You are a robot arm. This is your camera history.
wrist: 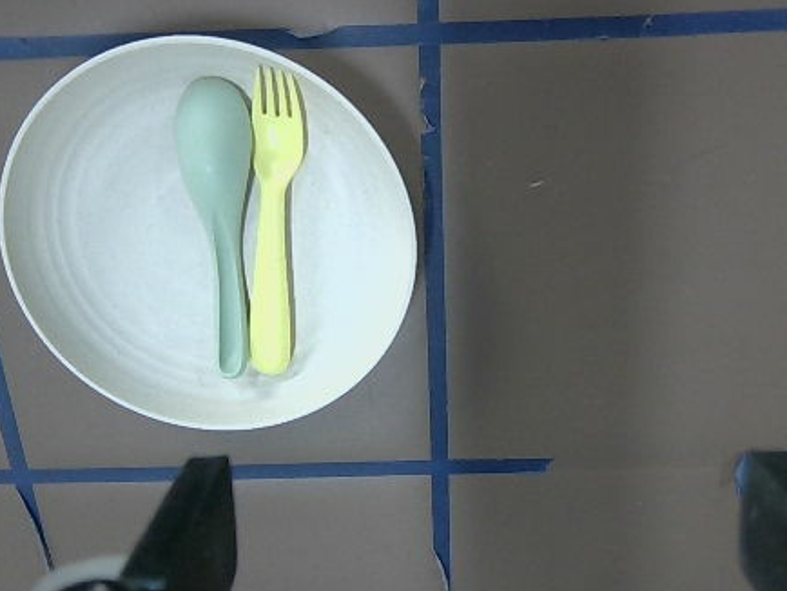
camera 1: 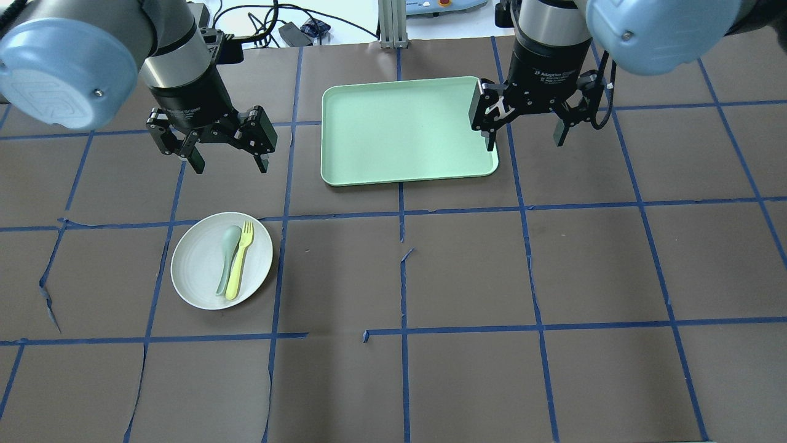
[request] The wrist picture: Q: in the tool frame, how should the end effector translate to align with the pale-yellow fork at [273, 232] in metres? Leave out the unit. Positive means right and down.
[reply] -0.091, -0.002
